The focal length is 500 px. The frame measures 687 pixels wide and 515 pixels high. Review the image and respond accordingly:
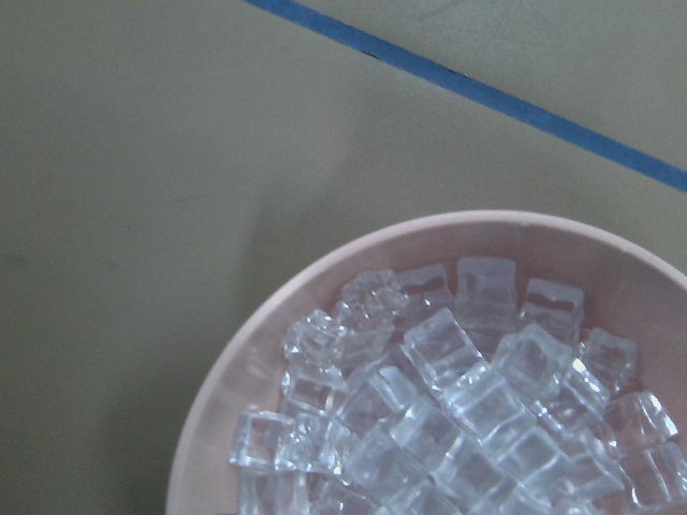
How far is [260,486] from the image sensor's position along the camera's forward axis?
19.9cm

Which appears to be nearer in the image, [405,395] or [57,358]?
[405,395]

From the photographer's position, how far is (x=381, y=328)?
20.6cm

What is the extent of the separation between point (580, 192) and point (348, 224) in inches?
4.66

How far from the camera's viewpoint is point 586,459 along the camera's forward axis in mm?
199

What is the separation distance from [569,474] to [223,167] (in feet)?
0.683

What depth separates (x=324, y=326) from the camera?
0.672 feet

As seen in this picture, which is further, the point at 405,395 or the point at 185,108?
the point at 185,108

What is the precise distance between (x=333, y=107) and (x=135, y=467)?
209 mm

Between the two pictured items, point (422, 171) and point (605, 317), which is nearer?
point (605, 317)

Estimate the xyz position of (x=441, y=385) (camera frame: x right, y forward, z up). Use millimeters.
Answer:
(39, 199, -52)

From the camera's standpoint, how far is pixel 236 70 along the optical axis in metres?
0.251

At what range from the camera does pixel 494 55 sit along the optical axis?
25.1cm

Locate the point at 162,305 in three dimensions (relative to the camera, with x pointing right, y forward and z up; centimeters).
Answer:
(-9.3, 25.3, -2.5)

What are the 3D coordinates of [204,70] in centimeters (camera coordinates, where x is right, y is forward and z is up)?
(-7.1, 25.2, 9.4)

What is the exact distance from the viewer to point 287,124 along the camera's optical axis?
25.1cm

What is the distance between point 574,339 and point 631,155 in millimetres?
110

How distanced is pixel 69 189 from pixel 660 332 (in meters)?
0.273

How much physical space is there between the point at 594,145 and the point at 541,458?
0.507 feet

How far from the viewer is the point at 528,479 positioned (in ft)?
0.648

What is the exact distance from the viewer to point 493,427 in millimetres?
196
